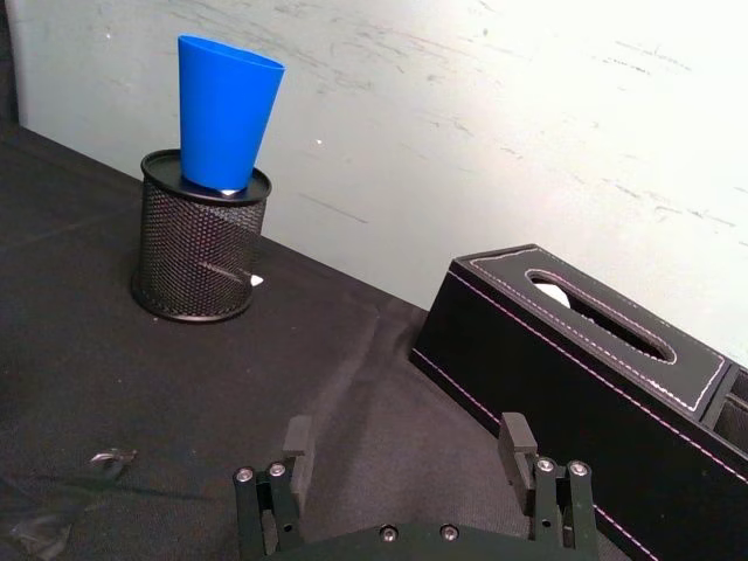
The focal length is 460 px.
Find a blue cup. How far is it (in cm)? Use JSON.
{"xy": [229, 84], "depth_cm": 25.7}
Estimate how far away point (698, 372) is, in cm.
30.3
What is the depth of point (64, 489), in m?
0.204
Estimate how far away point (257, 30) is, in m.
0.657
